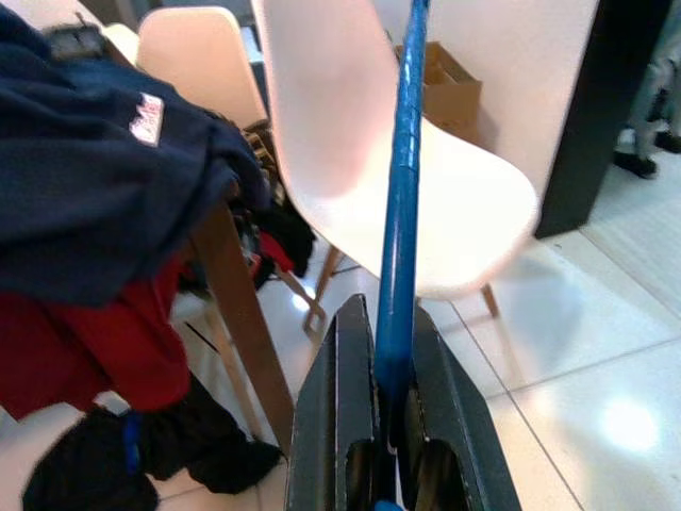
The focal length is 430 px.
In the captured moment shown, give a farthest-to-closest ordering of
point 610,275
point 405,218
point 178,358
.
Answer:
1. point 610,275
2. point 178,358
3. point 405,218

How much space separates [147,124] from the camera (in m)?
0.367

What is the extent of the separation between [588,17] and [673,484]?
92.1 centimetres

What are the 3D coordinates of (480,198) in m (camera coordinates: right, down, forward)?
(0.267, -0.098, 0.811)

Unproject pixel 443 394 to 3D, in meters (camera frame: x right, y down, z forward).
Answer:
(0.017, 0.024, 0.071)

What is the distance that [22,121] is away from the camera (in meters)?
0.309

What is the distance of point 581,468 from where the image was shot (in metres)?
0.822

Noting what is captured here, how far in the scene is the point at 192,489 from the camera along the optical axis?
0.877 m

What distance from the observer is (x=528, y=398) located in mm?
929

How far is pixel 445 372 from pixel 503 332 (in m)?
1.065

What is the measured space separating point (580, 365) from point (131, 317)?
0.981 metres

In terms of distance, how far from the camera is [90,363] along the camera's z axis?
348 mm

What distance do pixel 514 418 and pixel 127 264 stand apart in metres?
0.860

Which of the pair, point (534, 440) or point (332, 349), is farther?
point (534, 440)

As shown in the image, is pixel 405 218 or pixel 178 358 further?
pixel 178 358

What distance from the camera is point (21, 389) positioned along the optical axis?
0.316 metres

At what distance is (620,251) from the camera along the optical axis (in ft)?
4.011

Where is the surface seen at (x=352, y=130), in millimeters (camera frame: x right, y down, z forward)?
(27, -246, 883)

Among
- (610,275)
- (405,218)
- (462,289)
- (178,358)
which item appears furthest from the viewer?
(610,275)

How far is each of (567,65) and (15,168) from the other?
102.5cm

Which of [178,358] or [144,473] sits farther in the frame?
[144,473]

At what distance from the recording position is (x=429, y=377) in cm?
7.5

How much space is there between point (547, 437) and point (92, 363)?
86.5cm
